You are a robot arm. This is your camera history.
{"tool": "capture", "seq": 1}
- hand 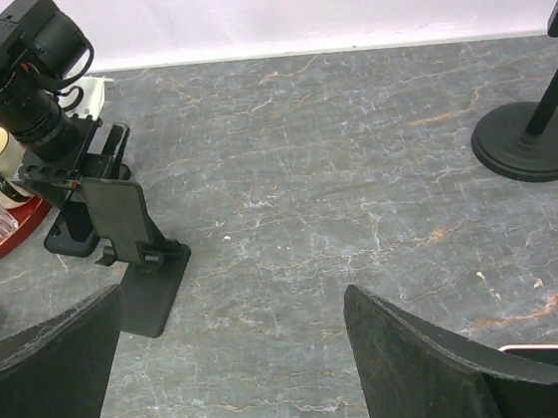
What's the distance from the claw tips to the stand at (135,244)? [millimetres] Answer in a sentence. The distance separating the stand at (135,244) from the fingertips is 262 mm.
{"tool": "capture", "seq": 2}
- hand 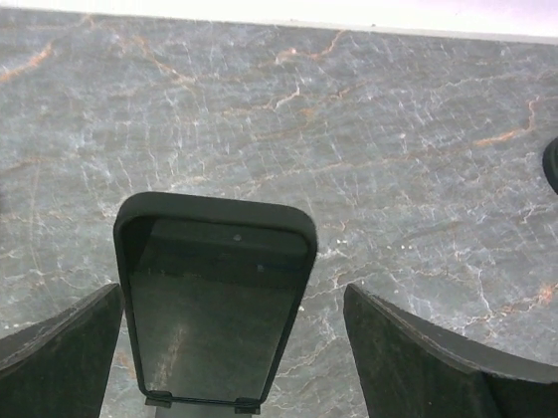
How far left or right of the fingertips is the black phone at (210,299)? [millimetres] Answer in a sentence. Taken left-right from the claw, the black phone at (210,299) is located 10 mm left.
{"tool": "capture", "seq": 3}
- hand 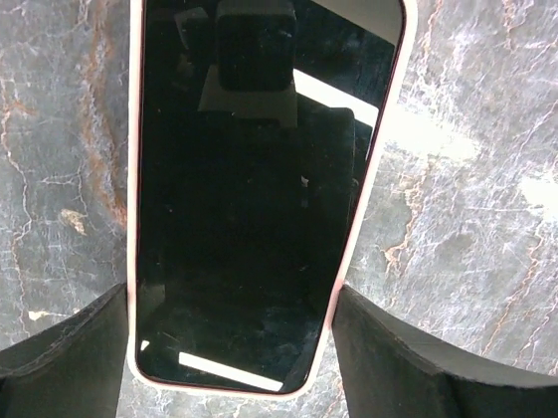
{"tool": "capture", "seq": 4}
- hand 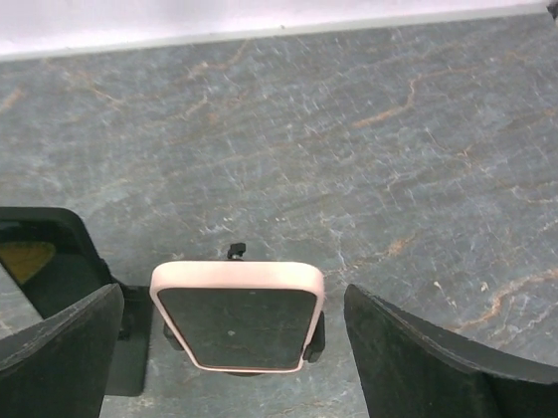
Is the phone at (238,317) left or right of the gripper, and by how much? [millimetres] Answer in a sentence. Taken left-right from the claw, the phone at (238,317) is located 2 mm right.
